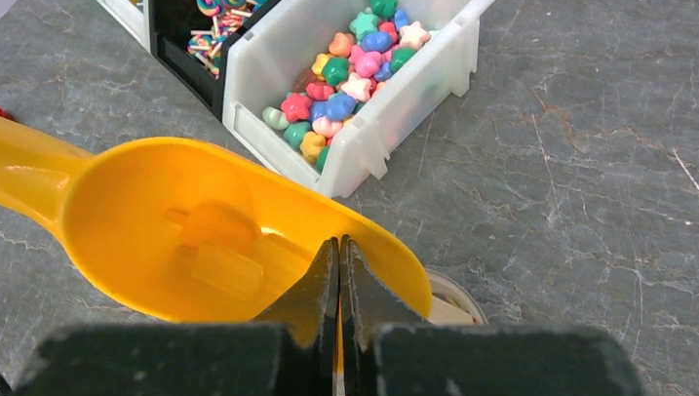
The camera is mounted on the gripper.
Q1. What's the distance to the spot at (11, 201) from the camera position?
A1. 121 mm from the camera.

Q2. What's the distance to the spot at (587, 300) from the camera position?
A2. 255 mm from the camera.

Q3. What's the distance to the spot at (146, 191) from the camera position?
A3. 140 mm from the camera.

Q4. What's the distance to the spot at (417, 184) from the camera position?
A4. 308 mm from the camera.

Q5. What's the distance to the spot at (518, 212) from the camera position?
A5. 283 mm from the camera.

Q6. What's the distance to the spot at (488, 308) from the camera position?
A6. 266 mm from the camera.

